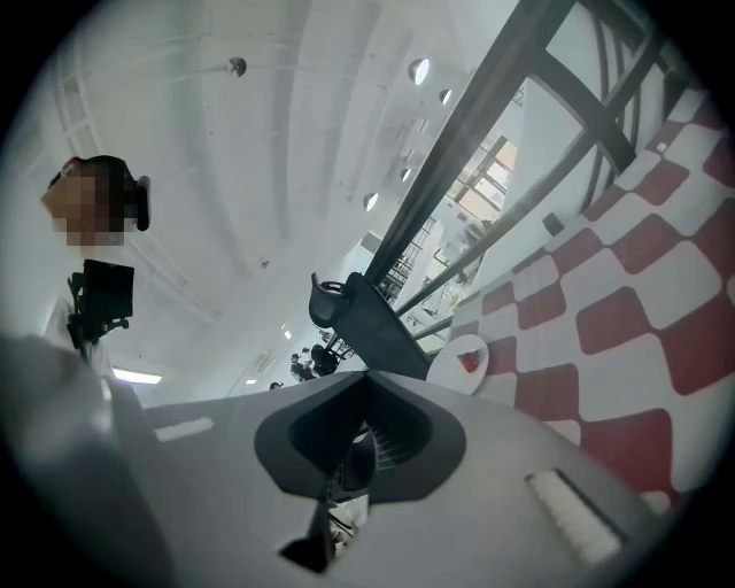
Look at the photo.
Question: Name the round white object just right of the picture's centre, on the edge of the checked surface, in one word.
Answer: Plate

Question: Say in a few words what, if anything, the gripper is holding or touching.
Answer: Nothing that can be clearly seen

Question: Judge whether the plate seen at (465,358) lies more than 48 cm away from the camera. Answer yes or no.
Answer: no

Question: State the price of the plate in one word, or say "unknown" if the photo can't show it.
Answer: Unknown

